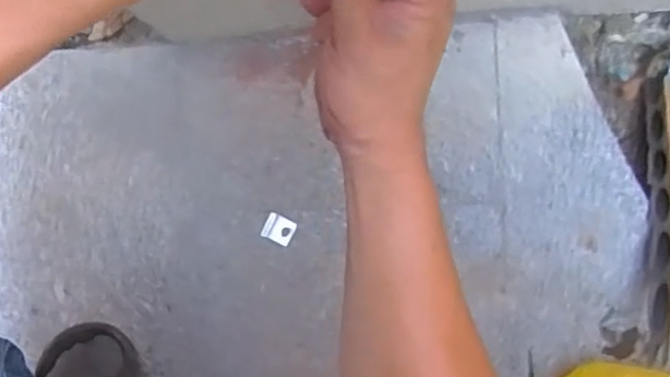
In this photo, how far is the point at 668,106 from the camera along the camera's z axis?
2.133 feet

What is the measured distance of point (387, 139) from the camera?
35.9 centimetres

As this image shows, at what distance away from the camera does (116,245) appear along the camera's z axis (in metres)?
0.656

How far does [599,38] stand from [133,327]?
1.788 ft

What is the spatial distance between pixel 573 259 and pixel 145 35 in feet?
1.587

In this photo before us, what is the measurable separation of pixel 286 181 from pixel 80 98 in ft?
0.745

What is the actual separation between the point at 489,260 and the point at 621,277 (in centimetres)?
12.0

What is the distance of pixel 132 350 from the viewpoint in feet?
2.140

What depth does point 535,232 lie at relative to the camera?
64.0 centimetres

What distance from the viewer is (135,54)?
658 mm

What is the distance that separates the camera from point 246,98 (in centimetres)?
64.0

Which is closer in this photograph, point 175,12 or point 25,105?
point 175,12

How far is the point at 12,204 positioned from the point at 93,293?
4.89 inches

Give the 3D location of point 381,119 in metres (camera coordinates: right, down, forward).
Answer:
(0.023, -0.035, 0.355)

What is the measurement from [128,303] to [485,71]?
16.24 inches

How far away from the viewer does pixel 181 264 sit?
0.652 m

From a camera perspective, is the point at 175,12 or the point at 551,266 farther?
the point at 551,266

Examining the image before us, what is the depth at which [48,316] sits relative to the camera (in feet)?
2.162

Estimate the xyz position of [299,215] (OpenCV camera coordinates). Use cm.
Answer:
(-3.6, 2.7, 64.3)

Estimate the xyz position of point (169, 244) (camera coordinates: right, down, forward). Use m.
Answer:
(-0.167, 0.056, 0.654)

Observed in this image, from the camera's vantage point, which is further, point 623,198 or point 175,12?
point 623,198
